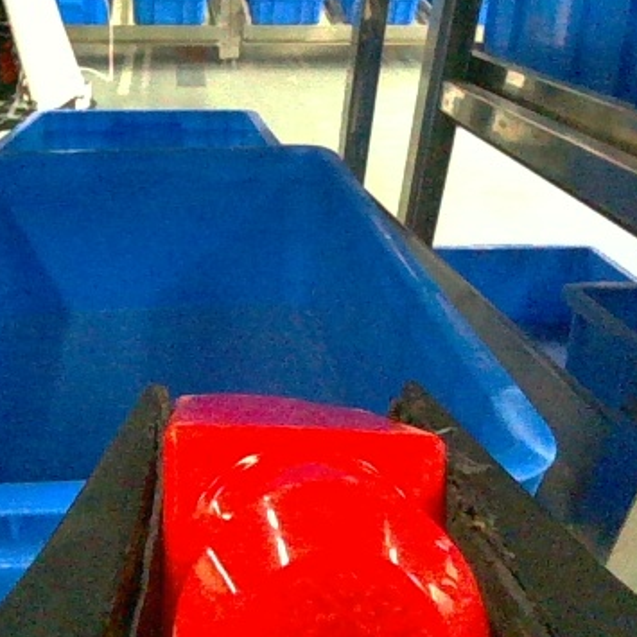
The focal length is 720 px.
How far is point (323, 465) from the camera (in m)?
0.071
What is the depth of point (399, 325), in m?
0.429
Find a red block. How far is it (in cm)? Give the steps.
Location: (307, 546)
Edges: (164, 524), (442, 524)
Apparent size = 442 - 164 = 278 px
Real size: about 2.6 cm
Depth = focal length * real size / apparent size = 720 * 2.6 / 278 = 6.7 cm
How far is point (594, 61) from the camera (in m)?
0.804
